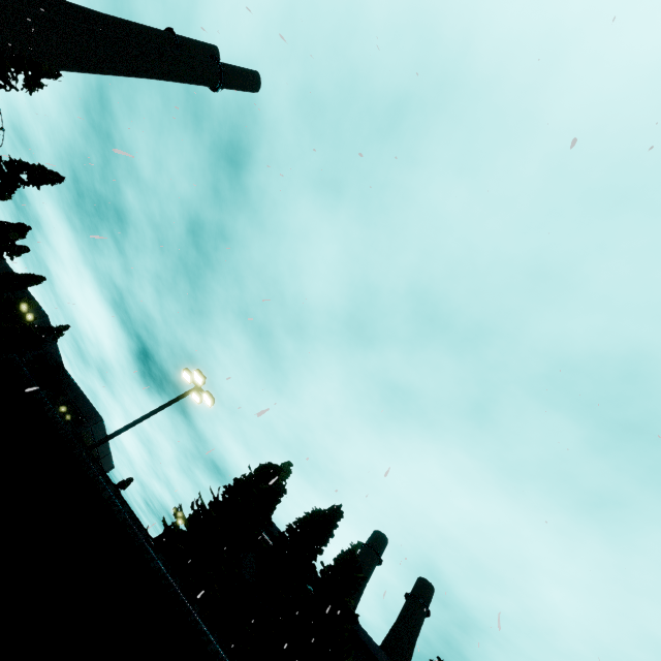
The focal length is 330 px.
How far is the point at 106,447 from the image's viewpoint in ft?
249

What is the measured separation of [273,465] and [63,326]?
45183 mm

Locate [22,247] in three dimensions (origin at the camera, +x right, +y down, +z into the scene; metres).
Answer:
(-57.28, -15.45, 61.41)

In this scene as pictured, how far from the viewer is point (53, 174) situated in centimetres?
3684

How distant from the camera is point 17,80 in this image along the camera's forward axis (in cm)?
3061

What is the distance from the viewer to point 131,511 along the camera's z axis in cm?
516

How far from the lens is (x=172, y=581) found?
15.5 ft

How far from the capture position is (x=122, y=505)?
5.17 m

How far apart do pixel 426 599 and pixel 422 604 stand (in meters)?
0.80

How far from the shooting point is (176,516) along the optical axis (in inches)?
869

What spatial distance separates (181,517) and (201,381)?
12233 millimetres

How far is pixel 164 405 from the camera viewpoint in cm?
1616

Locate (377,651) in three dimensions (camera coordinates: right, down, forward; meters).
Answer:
(4.28, 29.19, 30.08)

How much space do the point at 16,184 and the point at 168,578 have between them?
4840cm

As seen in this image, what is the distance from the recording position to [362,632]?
30.6 m

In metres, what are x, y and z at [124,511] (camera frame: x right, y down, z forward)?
(-3.20, 2.81, 5.12)
